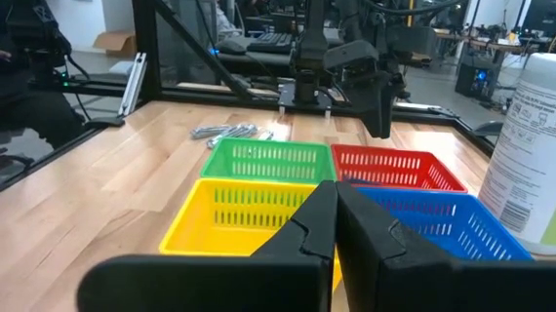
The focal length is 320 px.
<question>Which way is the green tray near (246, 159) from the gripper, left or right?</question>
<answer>Pretty sure it's left.</answer>
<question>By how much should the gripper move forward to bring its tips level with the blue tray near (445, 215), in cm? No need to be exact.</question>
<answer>Something like 21 centimeters.</answer>
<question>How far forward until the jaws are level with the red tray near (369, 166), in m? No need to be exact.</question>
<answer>0.32 meters or so.</answer>
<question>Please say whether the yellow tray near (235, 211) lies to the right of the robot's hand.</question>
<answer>No.</answer>
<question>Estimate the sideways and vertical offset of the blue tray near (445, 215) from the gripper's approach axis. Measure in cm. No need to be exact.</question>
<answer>To line the gripper up with the blue tray near (445, 215) in its own frame, it should move 14 centimeters to the right and 15 centimeters down.</answer>
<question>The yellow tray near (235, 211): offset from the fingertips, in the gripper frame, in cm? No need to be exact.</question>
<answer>Measured from the fingertips in gripper coordinates, the yellow tray near (235, 211) lies 9 centimeters to the left, 14 centimeters down and 20 centimeters forward.</answer>
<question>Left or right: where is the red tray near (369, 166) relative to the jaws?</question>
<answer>Right, no doubt.</answer>
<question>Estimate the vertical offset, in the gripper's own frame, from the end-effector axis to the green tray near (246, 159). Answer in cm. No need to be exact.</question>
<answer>In gripper coordinates, the vertical correction needed to align with the green tray near (246, 159) is 13 centimeters down.</answer>
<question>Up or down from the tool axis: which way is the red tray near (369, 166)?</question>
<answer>In the end effector's frame, pointing straight at the red tray near (369, 166) requires the gripper to move down.</answer>
